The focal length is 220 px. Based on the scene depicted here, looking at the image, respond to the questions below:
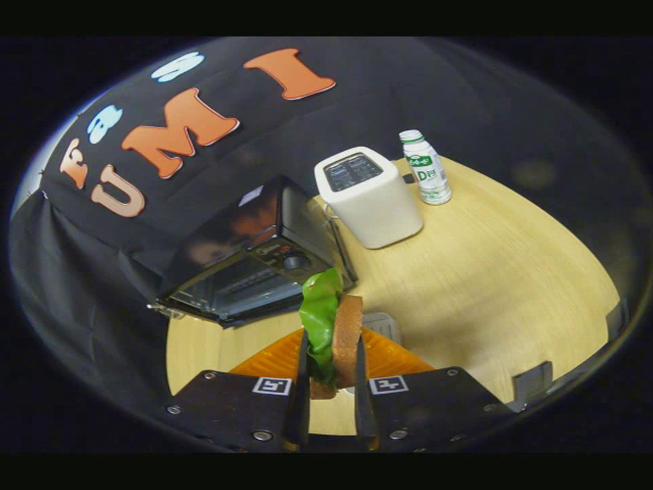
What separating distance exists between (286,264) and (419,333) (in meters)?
0.21

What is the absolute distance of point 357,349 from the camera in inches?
4.11

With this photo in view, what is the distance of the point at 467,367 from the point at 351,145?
2.215ft

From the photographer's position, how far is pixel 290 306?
400 mm

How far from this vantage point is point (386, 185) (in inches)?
11.54

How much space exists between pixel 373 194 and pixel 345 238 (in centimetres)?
17.9

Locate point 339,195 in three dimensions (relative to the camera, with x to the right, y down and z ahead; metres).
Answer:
(0.018, -0.080, 0.309)

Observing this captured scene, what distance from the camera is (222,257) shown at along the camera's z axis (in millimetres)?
287

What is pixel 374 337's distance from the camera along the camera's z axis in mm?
118

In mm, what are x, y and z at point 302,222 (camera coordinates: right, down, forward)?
(-35, -38, 323)

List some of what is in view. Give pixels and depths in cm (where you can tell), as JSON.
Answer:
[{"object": "black toaster oven", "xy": [250, 261]}, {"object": "small white bottle", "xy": [426, 167]}, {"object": "white toaster", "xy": [370, 197], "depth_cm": 30.7}, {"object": "food", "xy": [332, 326], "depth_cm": 12.1}, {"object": "wooden table", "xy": [489, 272], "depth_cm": 25.8}, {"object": "orange plate", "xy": [271, 356], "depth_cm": 9.8}]

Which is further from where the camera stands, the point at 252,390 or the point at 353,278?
the point at 353,278

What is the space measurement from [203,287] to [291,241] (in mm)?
370

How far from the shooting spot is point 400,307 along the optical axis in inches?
11.98

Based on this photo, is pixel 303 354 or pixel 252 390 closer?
pixel 252 390

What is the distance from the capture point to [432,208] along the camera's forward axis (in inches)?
15.69

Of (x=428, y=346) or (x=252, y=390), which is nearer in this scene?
(x=252, y=390)

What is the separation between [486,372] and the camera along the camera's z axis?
17.4 centimetres
